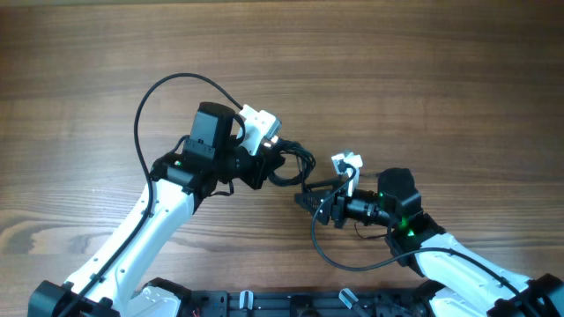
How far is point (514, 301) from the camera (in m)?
0.46
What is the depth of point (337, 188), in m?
0.73
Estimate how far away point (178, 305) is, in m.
0.68
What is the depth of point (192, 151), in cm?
61.0
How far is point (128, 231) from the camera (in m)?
0.48
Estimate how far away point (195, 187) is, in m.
0.55
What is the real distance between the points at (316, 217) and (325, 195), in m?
0.05
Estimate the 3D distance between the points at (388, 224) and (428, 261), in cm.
11.4
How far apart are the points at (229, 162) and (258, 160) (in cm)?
5.4
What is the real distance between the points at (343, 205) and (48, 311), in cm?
45.8
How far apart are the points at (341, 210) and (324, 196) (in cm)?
3.8
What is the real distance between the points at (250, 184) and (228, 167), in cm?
6.4
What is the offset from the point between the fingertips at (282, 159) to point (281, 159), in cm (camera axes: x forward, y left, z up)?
-1.3, 0.2, 0.0
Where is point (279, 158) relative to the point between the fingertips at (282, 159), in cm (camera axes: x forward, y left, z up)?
-2.0, 0.5, 0.2
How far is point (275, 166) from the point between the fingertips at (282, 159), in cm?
2.7
